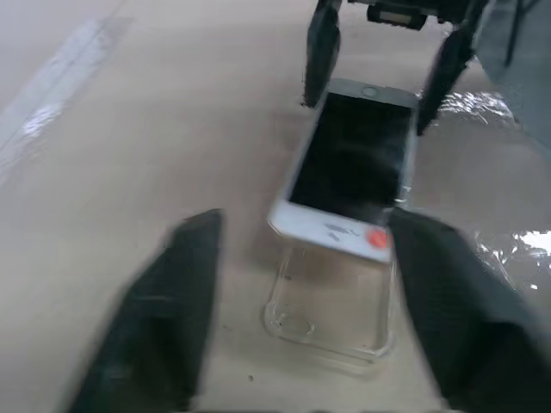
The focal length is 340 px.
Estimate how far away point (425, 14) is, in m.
0.20
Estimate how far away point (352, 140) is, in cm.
18.1
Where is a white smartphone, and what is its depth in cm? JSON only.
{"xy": [350, 174], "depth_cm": 16.9}
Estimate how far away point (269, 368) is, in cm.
14.0
